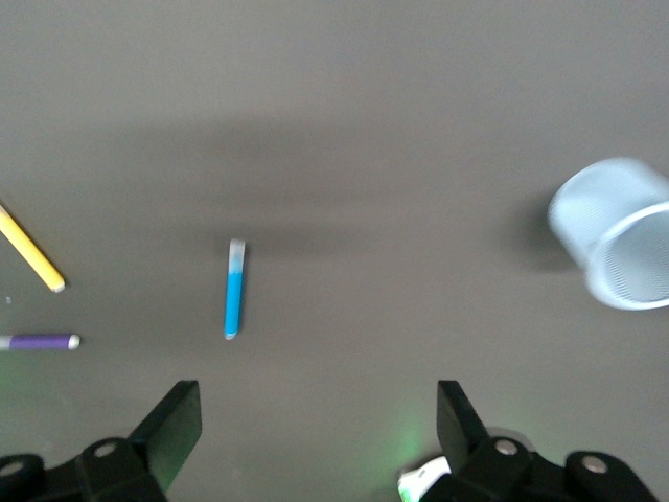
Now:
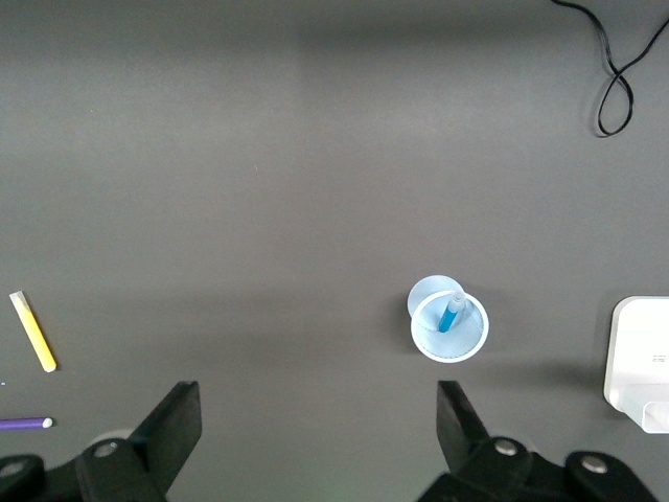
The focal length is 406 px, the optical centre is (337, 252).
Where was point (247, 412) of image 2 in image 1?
[315, 332]
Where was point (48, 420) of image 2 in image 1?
[72, 337]
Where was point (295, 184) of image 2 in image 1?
out of view
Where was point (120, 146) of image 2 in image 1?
out of view
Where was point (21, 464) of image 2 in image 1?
on the gripper
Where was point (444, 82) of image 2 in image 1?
out of view
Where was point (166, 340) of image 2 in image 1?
[198, 247]
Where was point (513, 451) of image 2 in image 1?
on the gripper
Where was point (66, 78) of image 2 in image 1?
out of view
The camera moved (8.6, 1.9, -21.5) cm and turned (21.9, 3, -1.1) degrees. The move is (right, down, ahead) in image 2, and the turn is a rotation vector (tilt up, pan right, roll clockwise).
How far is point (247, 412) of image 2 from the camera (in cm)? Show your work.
Same point in image 1: (315, 332)
Lens distortion: small
Corrected for the turn = (315, 332) rotated by (-21.9, -3, 1.1) degrees = (284, 516)
Parallax in y = 516 − 412 = 104 px
Pixels from centre = 516 − 252 = 264 px
Depth = (focal length × move down − pixels from centre × move ahead) / parallax = (406 × 1.9 − 264 × (-21.5)) / 104 = (771.4 − (-5676)) / 104 = 6447.4 / 104 = 62.0 cm
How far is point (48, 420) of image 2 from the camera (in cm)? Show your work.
Same point in image 1: (72, 337)
Lens distortion: small
Corrected for the turn = (72, 337) rotated by (-21.9, -3, 1.1) degrees = (-15, 524)
Parallax in y = 524 − 420 = 104 px
Pixels from centre = 524 − 252 = 272 px
Depth = (focal length × move down − pixels from centre × move ahead) / parallax = (406 × 1.9 − 272 × (-21.5)) / 104 = (771.4 − (-5848)) / 104 = 6619.4 / 104 = 63.6 cm
